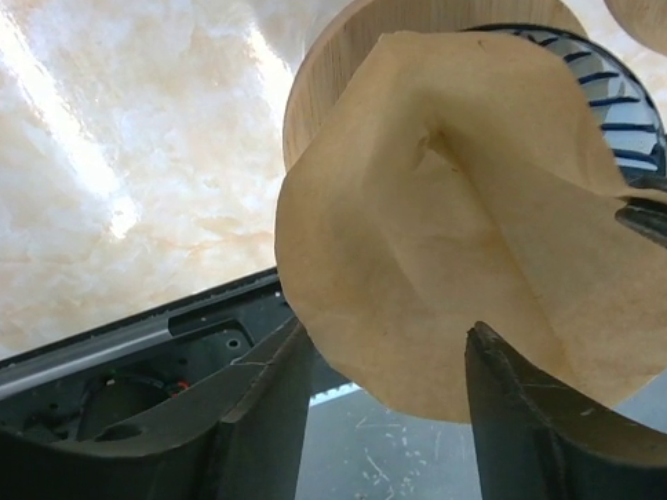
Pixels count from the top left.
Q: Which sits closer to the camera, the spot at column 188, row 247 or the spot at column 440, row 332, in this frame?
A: From the camera's viewpoint, the closer of the spot at column 188, row 247 and the spot at column 440, row 332 is the spot at column 440, row 332.
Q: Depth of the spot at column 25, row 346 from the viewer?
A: The camera depth at the spot at column 25, row 346 is 393 mm.
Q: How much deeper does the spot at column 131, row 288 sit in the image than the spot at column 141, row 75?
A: The additional distance from the camera to the spot at column 131, row 288, beyond the spot at column 141, row 75, is 76 mm.
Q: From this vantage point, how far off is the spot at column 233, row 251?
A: In this image, the depth of the spot at column 233, row 251 is roughly 376 mm.
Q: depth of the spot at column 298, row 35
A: From the viewpoint of this photo, the spot at column 298, row 35 is 304 mm away.
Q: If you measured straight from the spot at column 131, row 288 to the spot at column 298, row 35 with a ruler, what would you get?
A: The direct distance between the spot at column 131, row 288 and the spot at column 298, row 35 works out to 202 mm.
